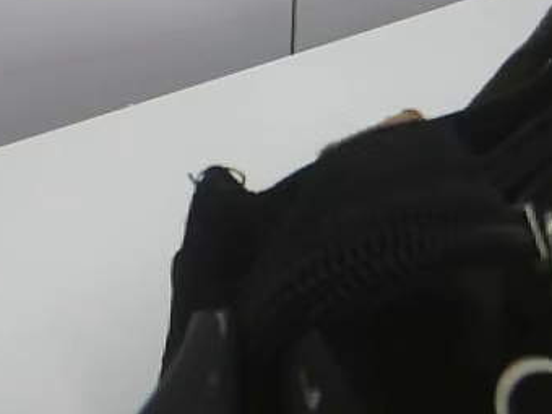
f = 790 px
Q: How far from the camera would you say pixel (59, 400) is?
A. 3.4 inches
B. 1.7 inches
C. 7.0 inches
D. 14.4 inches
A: D
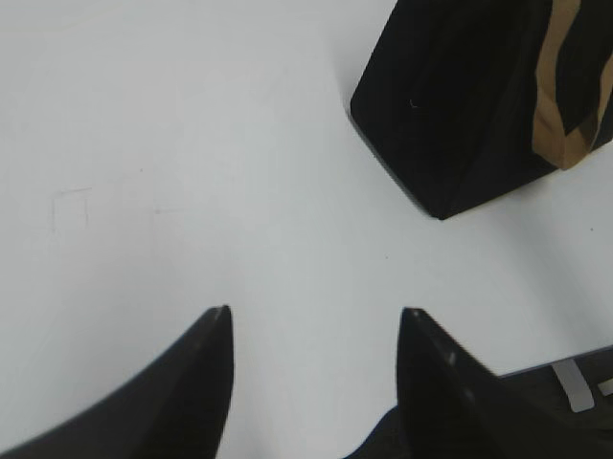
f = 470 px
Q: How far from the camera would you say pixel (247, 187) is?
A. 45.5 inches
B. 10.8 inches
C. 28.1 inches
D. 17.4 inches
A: D
